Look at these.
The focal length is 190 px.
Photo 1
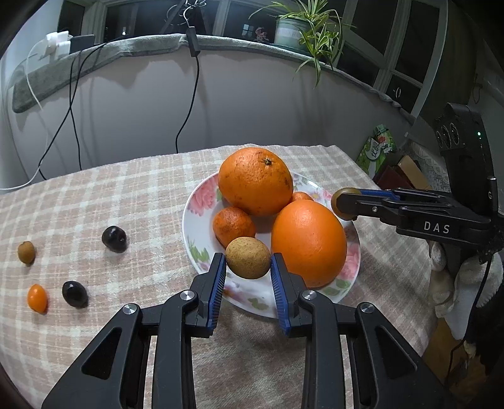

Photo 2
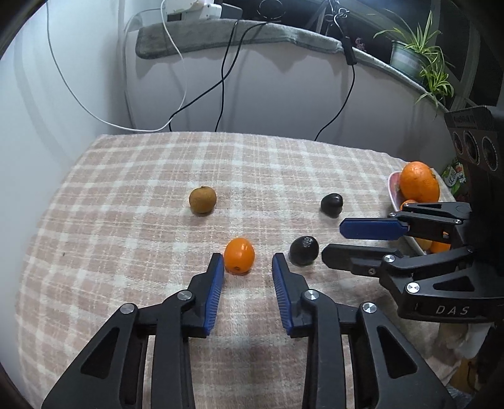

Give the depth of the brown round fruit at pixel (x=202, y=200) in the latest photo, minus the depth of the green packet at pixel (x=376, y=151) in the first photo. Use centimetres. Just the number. -46.1
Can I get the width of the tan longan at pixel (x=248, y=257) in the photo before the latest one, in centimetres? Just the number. 2.7
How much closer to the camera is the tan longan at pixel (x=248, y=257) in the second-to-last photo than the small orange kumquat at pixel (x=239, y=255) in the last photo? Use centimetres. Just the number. 3.1
